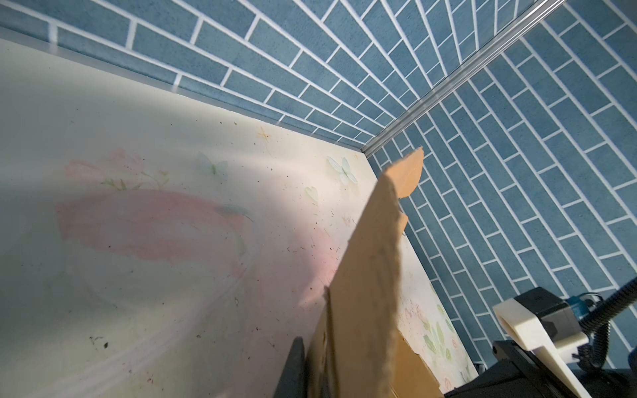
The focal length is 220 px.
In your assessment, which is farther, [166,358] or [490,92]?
[490,92]

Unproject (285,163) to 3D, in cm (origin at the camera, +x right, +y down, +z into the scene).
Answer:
(-4.7, -9.6, 42.4)

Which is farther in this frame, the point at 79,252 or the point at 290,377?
the point at 79,252

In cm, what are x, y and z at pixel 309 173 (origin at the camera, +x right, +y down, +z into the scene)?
(-0.1, -8.5, 46.8)

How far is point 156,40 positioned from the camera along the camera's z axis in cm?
28.9

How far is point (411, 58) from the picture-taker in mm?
515

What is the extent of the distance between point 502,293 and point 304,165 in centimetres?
65.3

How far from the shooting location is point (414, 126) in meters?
0.74

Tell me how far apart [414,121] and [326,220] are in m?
0.53

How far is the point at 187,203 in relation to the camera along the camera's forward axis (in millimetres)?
257

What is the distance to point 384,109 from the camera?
663 millimetres

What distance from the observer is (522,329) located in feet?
0.64

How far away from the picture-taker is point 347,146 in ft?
2.40

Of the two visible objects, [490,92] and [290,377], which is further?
[490,92]

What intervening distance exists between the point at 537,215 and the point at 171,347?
2.662 ft

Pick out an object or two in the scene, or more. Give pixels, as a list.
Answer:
- cardboard (372, 275)

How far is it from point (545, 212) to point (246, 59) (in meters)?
0.76

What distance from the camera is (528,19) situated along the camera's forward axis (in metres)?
0.55
